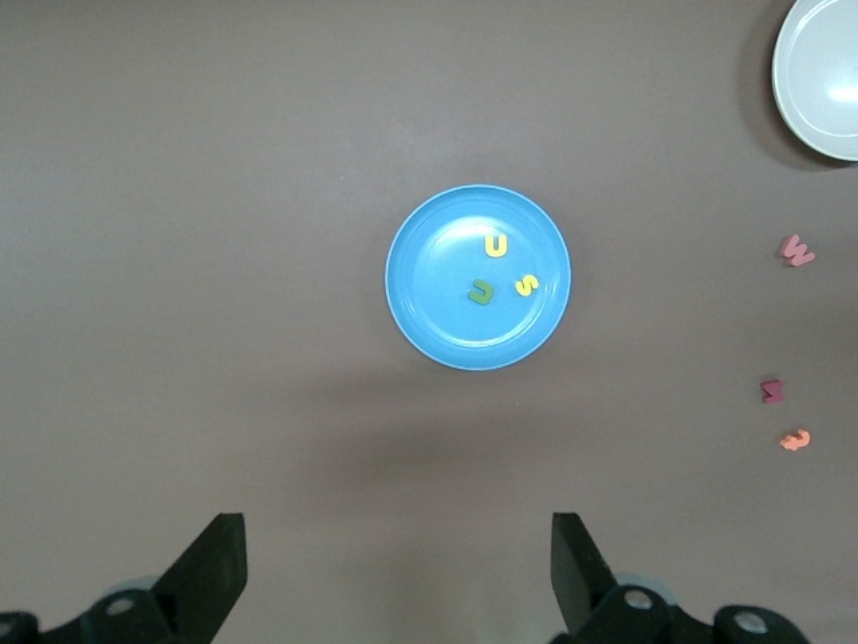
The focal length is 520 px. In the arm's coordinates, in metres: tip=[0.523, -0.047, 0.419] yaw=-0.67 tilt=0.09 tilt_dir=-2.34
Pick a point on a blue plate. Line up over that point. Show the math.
Blue plate: pixel (437, 314)
Where the gripper would land: (427, 315)
Error right in the picture ~ 0.011 m
Error up in the picture ~ 0.001 m
Picture right, in the arm's axes = (cos(yaw), sin(yaw)) = (cos(-0.67), sin(-0.67)) = (0.784, -0.621)
Picture up, in the arm's axes = (-sin(yaw), cos(yaw)) = (0.621, 0.784)
Move = error right * picture right + error up * picture up = 0.011 * (0.784, -0.621) + 0.001 * (0.621, 0.784) = (0.009, -0.006) m
Goal = tip + move = (0.523, -0.047) + (0.009, -0.006) = (0.532, -0.053) m
Distance to move = sqrt(0.009**2 + (-0.006)**2) = 0.011 m
Lined up before moving (within 0.02 m)? 0.011 < 0.02, so yes
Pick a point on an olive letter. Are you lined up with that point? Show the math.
Olive letter: pixel (480, 290)
Where the gripper would land: (427, 315)
Error right in the picture ~ 0.059 m
Error up in the picture ~ 0.026 m
Picture right, in the arm's axes = (cos(yaw), sin(yaw)) = (cos(-0.67), sin(-0.67)) = (0.784, -0.621)
Picture up, in the arm's axes = (-sin(yaw), cos(yaw)) = (0.621, 0.784)
Move = error right * picture right + error up * picture up = 0.059 * (0.784, -0.621) + 0.026 * (0.621, 0.784) = (0.062, -0.016) m
Goal = tip + move = (0.523, -0.047) + (0.062, -0.016) = (0.585, -0.063) m
Distance to move = sqrt(0.062**2 + (-0.016)**2) = 0.064 m
Lined up (within 0.02 m)? 0.064 >= 0.02, so no
